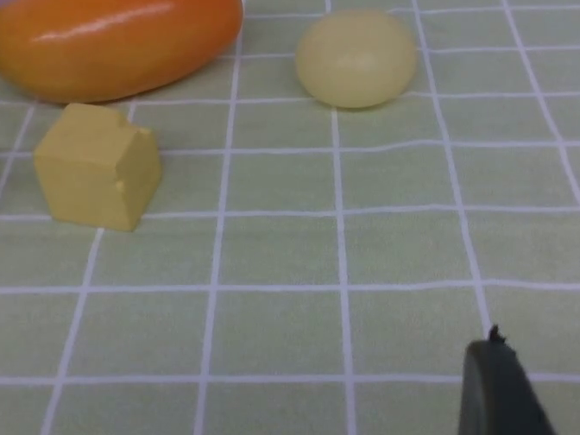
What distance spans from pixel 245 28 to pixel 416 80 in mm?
102

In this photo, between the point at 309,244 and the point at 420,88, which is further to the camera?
the point at 420,88

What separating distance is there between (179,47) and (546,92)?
174 mm

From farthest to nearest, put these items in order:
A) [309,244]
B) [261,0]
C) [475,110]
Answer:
[261,0] > [475,110] > [309,244]

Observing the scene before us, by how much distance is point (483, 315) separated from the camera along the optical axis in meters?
0.279

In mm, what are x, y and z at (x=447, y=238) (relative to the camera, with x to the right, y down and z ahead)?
(61, 8, 306)

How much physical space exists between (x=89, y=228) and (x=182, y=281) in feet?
0.167

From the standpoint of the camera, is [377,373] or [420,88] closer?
[377,373]

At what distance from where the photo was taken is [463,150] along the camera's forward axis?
34.3 centimetres

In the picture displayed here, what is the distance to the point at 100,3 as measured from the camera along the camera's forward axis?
1.148ft

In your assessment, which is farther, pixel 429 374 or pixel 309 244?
pixel 309 244

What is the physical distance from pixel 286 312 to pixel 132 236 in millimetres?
75

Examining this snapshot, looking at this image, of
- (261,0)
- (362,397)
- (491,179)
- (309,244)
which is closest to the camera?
(362,397)

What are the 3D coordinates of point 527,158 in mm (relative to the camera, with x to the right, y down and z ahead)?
(102, -25, 339)

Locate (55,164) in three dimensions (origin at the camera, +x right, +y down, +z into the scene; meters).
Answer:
(-0.090, -0.020, 0.298)

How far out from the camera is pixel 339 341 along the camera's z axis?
10.73 inches

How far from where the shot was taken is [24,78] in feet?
1.170

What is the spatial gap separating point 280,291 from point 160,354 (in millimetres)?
49

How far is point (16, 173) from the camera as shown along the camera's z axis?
0.344 meters

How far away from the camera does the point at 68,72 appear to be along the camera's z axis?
13.89 inches

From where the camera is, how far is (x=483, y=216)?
31.4 cm

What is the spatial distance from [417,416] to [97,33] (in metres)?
0.216

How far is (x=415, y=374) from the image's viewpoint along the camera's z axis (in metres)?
0.262
